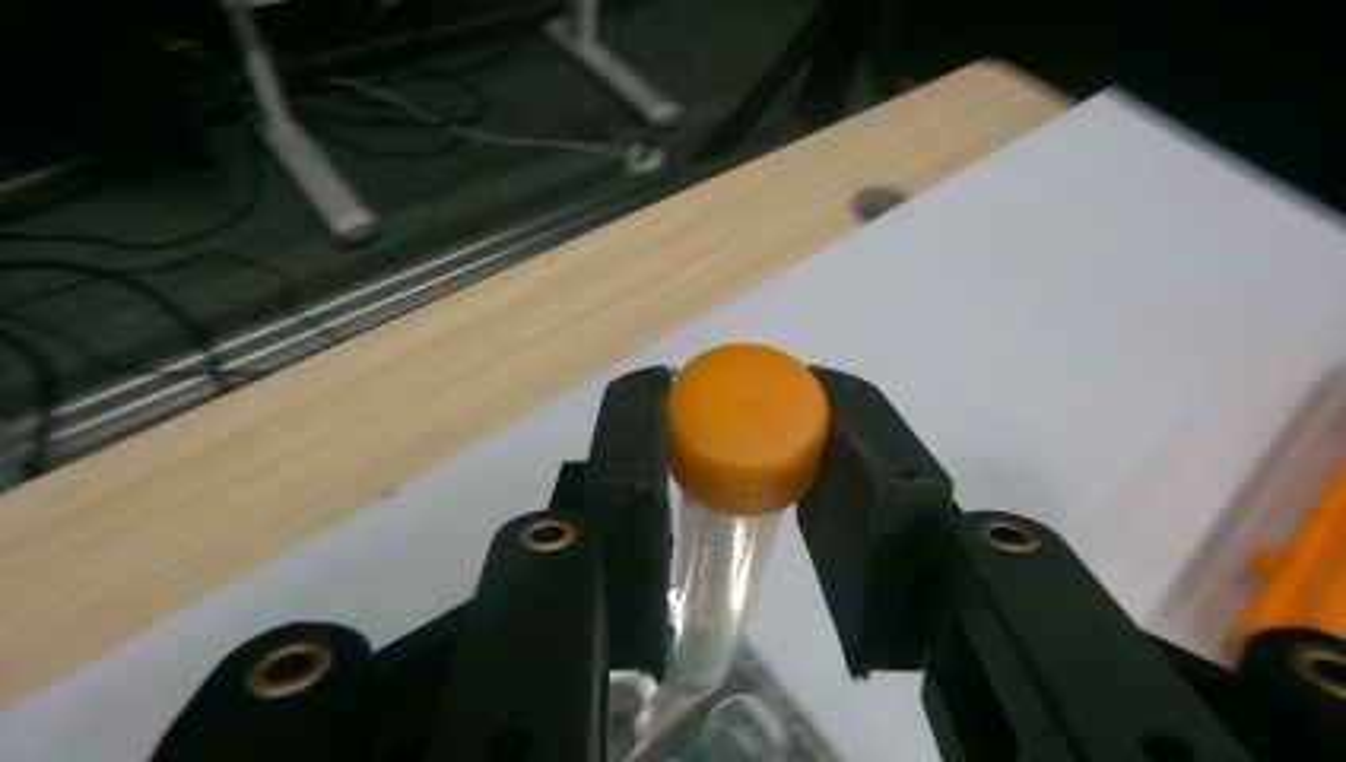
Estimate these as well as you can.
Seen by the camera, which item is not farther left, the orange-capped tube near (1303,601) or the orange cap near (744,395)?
the orange-capped tube

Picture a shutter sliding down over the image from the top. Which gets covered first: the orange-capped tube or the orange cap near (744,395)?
the orange cap

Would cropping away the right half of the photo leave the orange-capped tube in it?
no

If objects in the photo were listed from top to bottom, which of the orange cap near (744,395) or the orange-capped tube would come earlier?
the orange cap

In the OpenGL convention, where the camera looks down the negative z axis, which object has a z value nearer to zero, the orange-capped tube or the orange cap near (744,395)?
the orange cap

